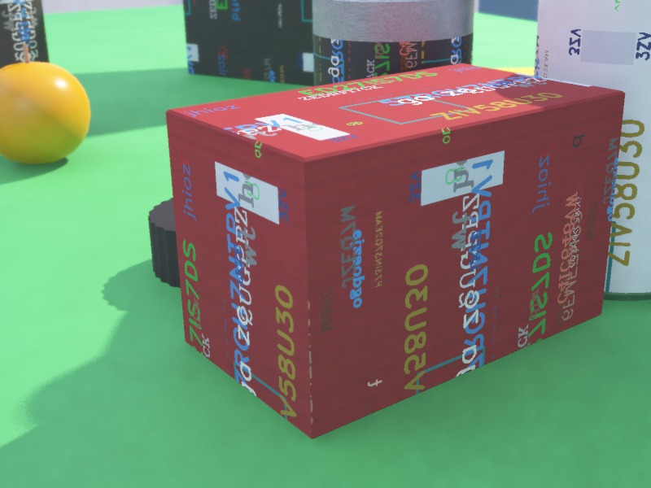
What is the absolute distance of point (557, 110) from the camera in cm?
25.8

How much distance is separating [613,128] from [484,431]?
0.355 ft

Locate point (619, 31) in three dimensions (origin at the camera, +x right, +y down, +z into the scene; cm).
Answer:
(9.5, -6.9, 28.0)

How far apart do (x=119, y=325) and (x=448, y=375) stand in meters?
0.12

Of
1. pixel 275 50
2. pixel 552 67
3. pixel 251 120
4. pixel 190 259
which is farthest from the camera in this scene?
pixel 275 50

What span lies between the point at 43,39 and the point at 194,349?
346 mm

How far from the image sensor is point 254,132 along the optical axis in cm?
23.2

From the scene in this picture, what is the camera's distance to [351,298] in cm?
23.0

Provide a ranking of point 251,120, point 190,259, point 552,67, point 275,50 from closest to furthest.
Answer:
point 251,120 < point 190,259 < point 552,67 < point 275,50

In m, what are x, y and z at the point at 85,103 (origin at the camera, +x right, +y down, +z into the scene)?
(-0.137, -0.080, 0.496)

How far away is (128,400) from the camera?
0.26 m

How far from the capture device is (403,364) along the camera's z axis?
0.25m

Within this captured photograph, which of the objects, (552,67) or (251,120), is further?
(552,67)

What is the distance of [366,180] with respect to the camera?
0.725 feet

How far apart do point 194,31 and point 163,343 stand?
1.690 ft

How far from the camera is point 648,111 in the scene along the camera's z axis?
0.940ft

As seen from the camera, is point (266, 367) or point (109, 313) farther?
point (109, 313)

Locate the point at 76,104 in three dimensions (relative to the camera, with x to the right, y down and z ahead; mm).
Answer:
(-139, -78, 486)

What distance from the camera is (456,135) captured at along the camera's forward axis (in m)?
0.24

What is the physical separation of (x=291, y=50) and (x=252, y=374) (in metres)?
0.49

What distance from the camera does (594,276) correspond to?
0.967ft

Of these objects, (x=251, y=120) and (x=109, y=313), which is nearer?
(x=251, y=120)

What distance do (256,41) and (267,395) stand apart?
0.52 m
